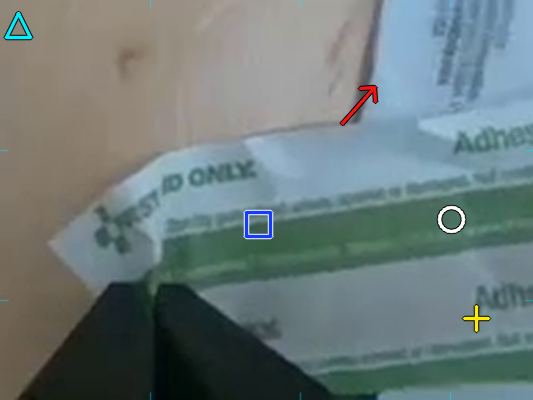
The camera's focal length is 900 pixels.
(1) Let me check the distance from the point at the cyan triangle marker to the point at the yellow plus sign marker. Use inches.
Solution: 2.5 inches
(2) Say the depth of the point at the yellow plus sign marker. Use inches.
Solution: 4.5 inches
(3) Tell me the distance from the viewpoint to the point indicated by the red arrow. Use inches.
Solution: 4.3 inches
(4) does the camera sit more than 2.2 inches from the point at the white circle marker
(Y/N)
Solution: Y
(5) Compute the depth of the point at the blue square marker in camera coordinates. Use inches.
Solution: 4.2 inches
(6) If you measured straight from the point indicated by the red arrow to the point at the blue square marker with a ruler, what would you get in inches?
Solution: 0.8 inches
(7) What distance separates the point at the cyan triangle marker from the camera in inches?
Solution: 3.9 inches
